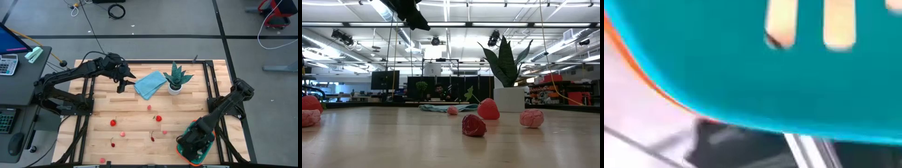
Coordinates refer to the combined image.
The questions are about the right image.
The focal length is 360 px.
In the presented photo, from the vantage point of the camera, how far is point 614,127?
1843mm

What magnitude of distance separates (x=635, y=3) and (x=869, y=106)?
0.341 ft

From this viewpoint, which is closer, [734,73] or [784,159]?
[734,73]

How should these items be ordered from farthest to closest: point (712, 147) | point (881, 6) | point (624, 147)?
1. point (624, 147)
2. point (712, 147)
3. point (881, 6)

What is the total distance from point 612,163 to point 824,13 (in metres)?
2.085

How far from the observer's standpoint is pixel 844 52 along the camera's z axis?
0.176 metres

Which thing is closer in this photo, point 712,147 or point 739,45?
point 739,45

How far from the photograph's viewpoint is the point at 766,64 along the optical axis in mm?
170

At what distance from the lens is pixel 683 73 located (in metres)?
0.151

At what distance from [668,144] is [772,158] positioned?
1.658 metres

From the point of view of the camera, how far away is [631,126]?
1.820m

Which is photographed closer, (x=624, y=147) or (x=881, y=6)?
(x=881, y=6)

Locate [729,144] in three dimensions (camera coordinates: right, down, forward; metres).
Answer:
(-0.027, 0.067, 0.397)

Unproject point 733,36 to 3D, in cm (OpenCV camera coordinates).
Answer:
(-0.9, -2.1, 16.7)

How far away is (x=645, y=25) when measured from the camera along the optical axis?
0.441ft

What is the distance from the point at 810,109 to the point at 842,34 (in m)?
0.040

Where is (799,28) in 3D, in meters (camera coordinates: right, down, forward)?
(0.020, -0.025, 0.179)

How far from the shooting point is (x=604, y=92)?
1624 millimetres

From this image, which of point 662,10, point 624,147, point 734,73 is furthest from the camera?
point 624,147

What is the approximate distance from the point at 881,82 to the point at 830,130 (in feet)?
0.099

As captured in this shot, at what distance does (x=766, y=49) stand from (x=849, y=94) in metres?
0.040

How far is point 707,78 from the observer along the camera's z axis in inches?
6.20

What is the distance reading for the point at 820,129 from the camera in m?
0.161
